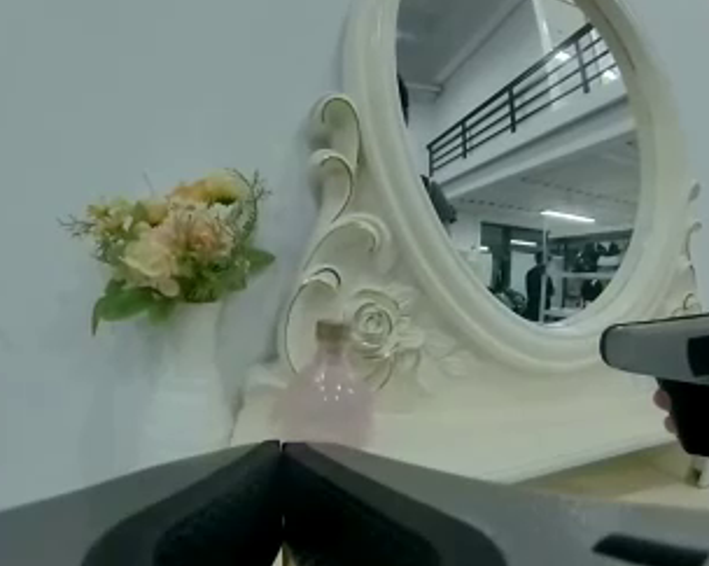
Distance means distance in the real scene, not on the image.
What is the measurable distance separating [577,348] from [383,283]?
0.26 m

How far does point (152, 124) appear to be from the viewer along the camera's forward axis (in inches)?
12.99

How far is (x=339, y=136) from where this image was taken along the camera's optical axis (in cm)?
34.2

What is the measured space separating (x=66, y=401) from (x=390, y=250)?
414 millimetres

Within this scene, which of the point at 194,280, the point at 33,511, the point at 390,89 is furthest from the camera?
the point at 390,89

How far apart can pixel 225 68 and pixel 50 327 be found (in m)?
0.37

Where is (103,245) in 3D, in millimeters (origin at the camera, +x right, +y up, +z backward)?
(-238, 36, -282)

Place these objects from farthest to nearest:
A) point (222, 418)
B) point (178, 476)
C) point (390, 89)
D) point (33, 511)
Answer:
point (390, 89) > point (222, 418) > point (178, 476) > point (33, 511)

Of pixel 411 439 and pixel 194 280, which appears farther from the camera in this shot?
pixel 411 439

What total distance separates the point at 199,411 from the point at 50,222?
284mm

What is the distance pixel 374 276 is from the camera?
36.0 cm

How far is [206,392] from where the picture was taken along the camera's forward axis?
0.29 metres

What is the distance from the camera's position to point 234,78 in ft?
1.14

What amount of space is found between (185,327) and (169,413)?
3.12 inches

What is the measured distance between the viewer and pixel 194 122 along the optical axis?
0.34 metres

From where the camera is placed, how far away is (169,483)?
2.53 inches

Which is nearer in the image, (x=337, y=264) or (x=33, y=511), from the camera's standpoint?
(x=33, y=511)

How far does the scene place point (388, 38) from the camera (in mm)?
349

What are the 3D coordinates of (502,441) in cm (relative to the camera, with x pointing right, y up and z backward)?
(14.5, -14.9, -32.1)

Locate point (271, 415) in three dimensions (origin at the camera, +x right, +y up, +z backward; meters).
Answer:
(-0.073, -0.125, -0.309)

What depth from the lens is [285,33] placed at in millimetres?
358

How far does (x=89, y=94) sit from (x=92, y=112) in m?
0.03

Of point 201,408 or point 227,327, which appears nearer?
point 201,408
